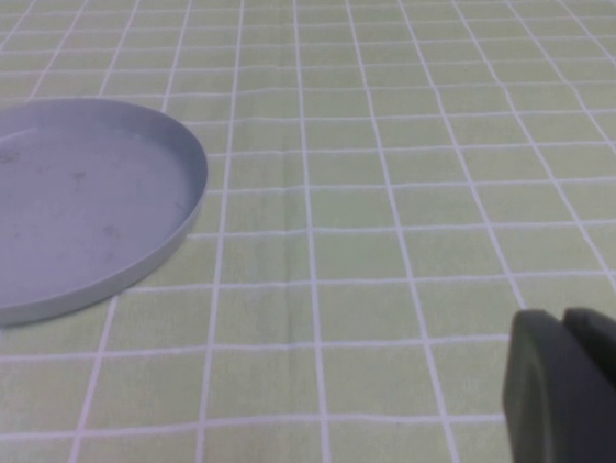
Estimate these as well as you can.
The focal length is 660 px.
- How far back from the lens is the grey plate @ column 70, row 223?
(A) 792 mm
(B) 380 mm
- (B)
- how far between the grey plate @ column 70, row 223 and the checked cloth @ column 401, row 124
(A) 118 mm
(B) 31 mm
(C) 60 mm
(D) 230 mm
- (D)
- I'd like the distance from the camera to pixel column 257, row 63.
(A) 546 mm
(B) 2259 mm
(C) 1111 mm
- (A)
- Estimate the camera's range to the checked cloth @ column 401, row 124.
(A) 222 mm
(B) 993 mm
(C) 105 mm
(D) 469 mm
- (D)
